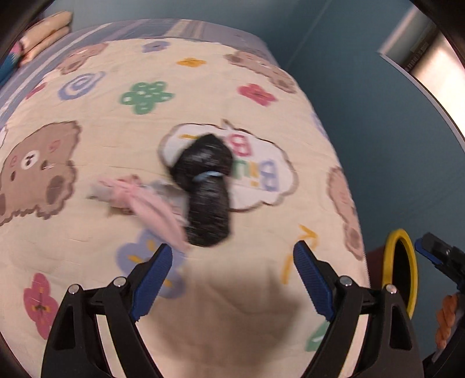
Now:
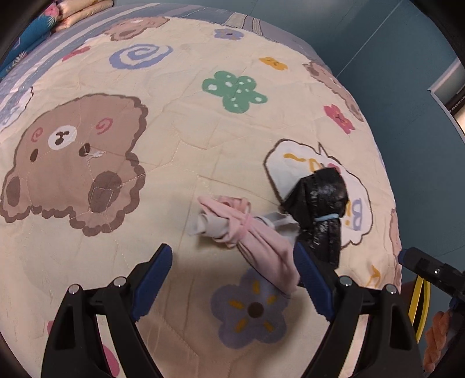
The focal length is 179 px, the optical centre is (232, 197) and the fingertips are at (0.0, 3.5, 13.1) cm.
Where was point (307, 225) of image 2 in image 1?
[186, 187]
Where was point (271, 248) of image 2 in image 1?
[150, 207]
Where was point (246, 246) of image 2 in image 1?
[134, 209]
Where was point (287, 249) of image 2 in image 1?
[164, 207]
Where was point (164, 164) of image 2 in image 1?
[89, 163]
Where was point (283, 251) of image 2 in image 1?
[161, 208]
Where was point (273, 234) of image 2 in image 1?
[152, 196]
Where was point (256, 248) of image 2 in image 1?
[139, 208]
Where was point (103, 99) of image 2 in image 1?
[54, 127]
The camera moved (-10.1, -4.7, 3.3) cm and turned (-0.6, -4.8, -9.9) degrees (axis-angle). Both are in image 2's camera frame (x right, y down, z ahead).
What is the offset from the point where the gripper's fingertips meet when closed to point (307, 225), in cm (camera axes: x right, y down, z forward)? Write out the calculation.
In image 1: (186, 187)
Lens distortion: small
With the camera's turn undone = (186, 187) rotated by (0.6, 4.8, 9.9) degrees = (204, 179)
Parallax in x = 204 - 307 = -103 px
Pixels from centre = 204 - 232 = -28 px
Depth = (focal length * move right - pixels from centre * move ahead) / parallax = (179 * (-10.1) - (-28) * 3.3) / (-103) = (-1807.9 - (-92.4)) / (-103) = -1715.5 / (-103) = 16.7 cm
Right of the camera ~ 7.5 cm
Down from the camera ~ 2.8 cm
From the fingertips = (right, down, depth) - fingertips = (7.5, 2.8, 16.7) - (0.0, 3.5, 13.1) = (7.5, -0.7, 3.6) cm
If I closed now, would that point be between the fingertips? no
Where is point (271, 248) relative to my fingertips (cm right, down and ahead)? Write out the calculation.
In image 1: (150, 207)
Lens distortion: too large to triangulate
Depth by eye ~ 14.2 cm
Right of the camera ~ 3.2 cm
Down from the camera ~ 4.2 cm
From the fingertips = (right, down, depth) - fingertips = (3.2, 4.2, 14.2) - (0.0, 3.5, 13.1) = (3.2, 0.7, 1.1) cm
If I closed now, would that point be between the fingertips? maybe
